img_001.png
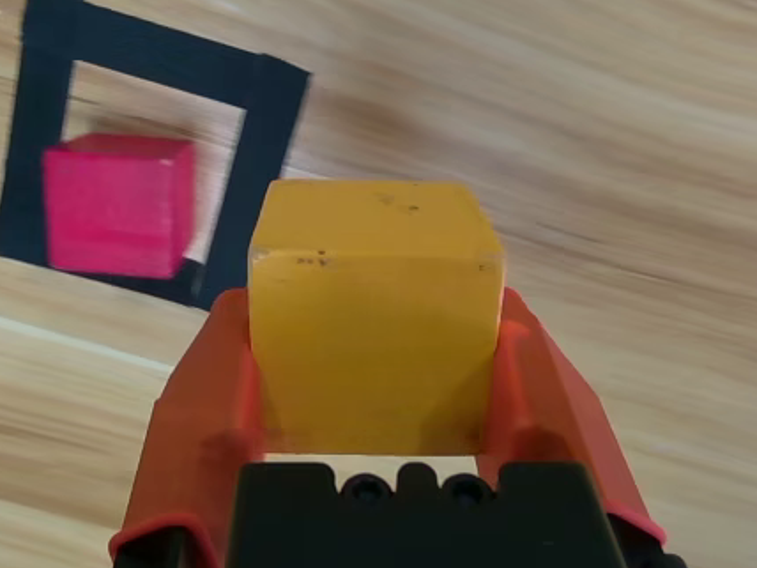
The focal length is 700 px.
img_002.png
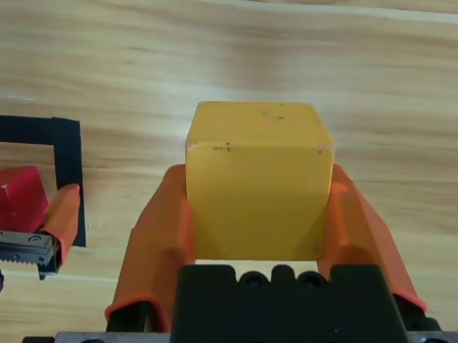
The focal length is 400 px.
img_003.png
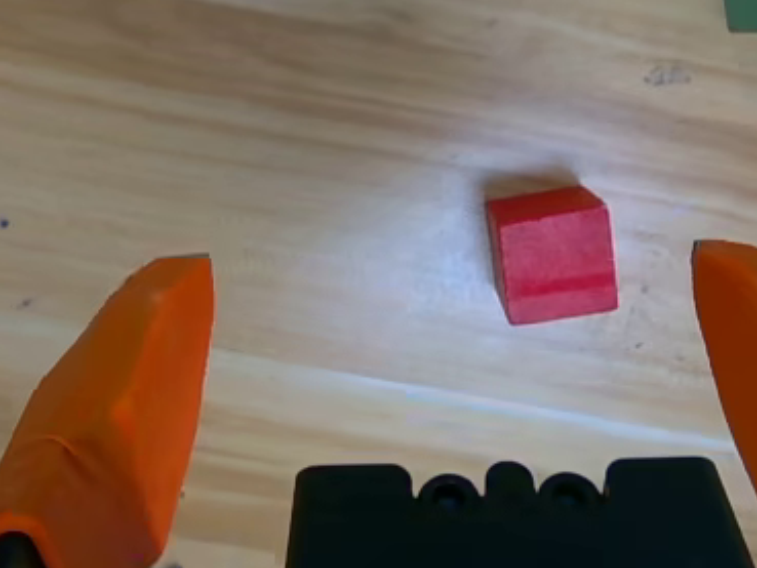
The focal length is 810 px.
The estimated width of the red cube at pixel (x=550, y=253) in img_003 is 44 millimetres.
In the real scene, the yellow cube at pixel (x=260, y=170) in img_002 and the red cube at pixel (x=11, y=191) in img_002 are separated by 215 millimetres, point to point.
